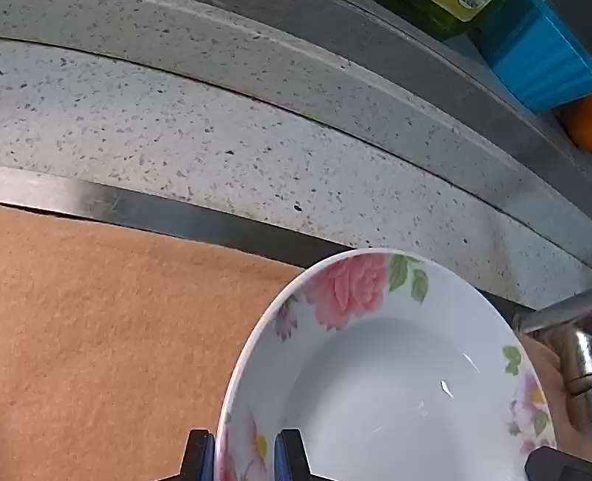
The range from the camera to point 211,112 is 0.258 m.
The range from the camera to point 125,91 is 0.234 m.
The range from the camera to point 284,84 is 0.274 m.
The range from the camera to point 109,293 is 0.143 m.
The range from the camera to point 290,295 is 0.143 m.
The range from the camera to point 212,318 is 0.159 m.
